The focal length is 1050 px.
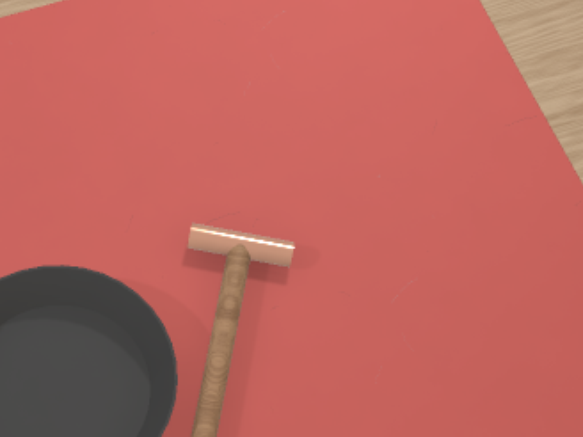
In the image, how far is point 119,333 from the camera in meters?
1.070

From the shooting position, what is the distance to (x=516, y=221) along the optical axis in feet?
3.897

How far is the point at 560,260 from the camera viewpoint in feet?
3.846

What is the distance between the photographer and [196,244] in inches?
43.65
